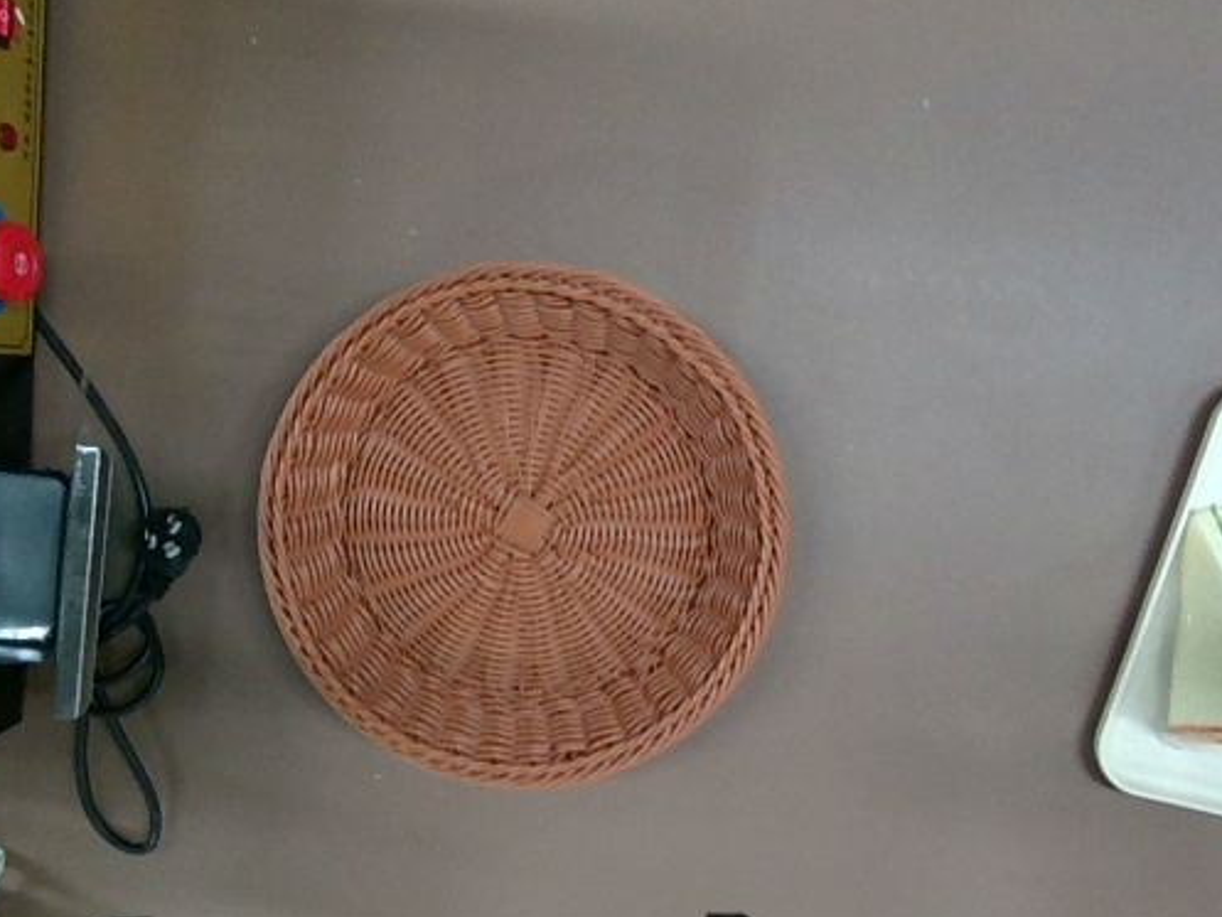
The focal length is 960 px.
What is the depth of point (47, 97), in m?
0.541
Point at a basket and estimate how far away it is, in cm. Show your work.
Location: (522, 505)
Edge pixels: (259, 526), (785, 526)
Size in pixels = 785 - 259 = 526 px
Physical size: about 29.0 cm
Depth = focal length * physical size / size in pixels = 960 * 29.0 / 526 = 52.9 cm
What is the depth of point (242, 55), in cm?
53.6
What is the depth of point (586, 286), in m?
0.503
